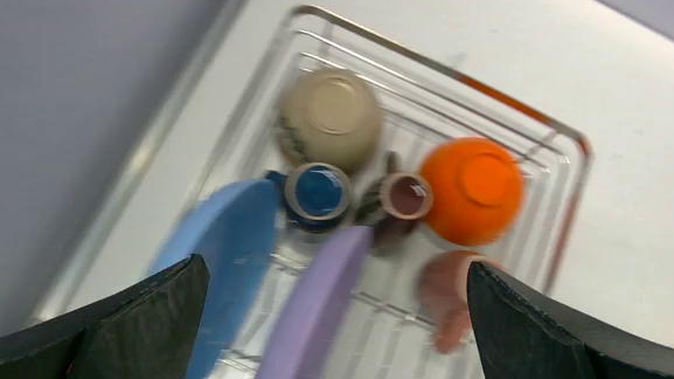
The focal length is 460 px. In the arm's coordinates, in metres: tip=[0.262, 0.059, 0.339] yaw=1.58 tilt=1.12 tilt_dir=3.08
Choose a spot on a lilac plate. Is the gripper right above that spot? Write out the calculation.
Lilac plate: at (306, 326)
Going straight down, the gripper lands at: (312, 292)
Gap right in the image ≈ -0.003 m
Gap up in the image ≈ -0.021 m
Image right, in the arm's axes = (cos(yaw), sin(yaw)) = (cos(1.58), sin(1.58)) = (-0.009, 1.000)
Image up, in the arm's axes = (-sin(yaw), cos(yaw)) = (-1.000, -0.009)
Move = gap right × image right + gap up × image up = -0.003 × (-0.009, 1.000) + (-0.021) × (-1.000, -0.009) = (0.021, -0.003) m
Goal = tip + move = (0.262, 0.059) + (0.021, -0.003) = (0.283, 0.056) m
Distance to move = √(0.021² + (-0.003)²) = 0.021 m
Lined up (within 0.02 m)? 0.021 ≥ 0.02, so no
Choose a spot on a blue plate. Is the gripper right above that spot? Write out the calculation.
Blue plate: at (229, 228)
Going straight down, the gripper lands at: (312, 292)
Gap right in the image ≈ -0.060 m
Gap up in the image ≈ 0.047 m
Image right, in the arm's axes = (cos(yaw), sin(yaw)) = (cos(1.58), sin(1.58)) = (-0.009, 1.000)
Image up, in the arm's axes = (-sin(yaw), cos(yaw)) = (-1.000, -0.009)
Move = gap right × image right + gap up × image up = -0.060 × (-0.009, 1.000) + 0.047 × (-1.000, -0.009) = (-0.046, -0.060) m
Goal = tip + move = (0.262, 0.059) + (-0.046, -0.060) = (0.216, -0.001) m
Distance to move = √((-0.046)² + (-0.060)²) = 0.076 m
Lined up (within 0.02 m)? 0.076 ≥ 0.02, so no
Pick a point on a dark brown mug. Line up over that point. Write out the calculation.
Dark brown mug: at (397, 199)
Going straight down, the gripper lands at: (312, 292)
Gap right in the image ≈ 0.073 m
Gap up in the image ≈ 0.084 m
Image right, in the arm's axes = (cos(yaw), sin(yaw)) = (cos(1.58), sin(1.58)) = (-0.009, 1.000)
Image up, in the arm's axes = (-sin(yaw), cos(yaw)) = (-1.000, -0.009)
Move = gap right × image right + gap up × image up = 0.073 × (-0.009, 1.000) + 0.084 × (-1.000, -0.009) = (-0.085, 0.072) m
Goal = tip + move = (0.262, 0.059) + (-0.085, 0.072) = (0.177, 0.131) m
Distance to move = √((-0.085)² + 0.072²) = 0.111 m
Lined up before the move (within 0.02 m)? 0.111 ≥ 0.02, so no
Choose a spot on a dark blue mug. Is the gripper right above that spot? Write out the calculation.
Dark blue mug: at (317, 192)
Going straight down, the gripper lands at: (312, 292)
Gap right in the image ≈ 0.005 m
Gap up in the image ≈ 0.089 m
Image right, in the arm's axes = (cos(yaw), sin(yaw)) = (cos(1.58), sin(1.58)) = (-0.009, 1.000)
Image up, in the arm's axes = (-sin(yaw), cos(yaw)) = (-1.000, -0.009)
Move = gap right × image right + gap up × image up = 0.005 × (-0.009, 1.000) + 0.089 × (-1.000, -0.009) = (-0.089, 0.004) m
Goal = tip + move = (0.262, 0.059) + (-0.089, 0.004) = (0.173, 0.063) m
Distance to move = √((-0.089)² + 0.004²) = 0.089 m
Lined up (within 0.02 m)? 0.089 ≥ 0.02, so no
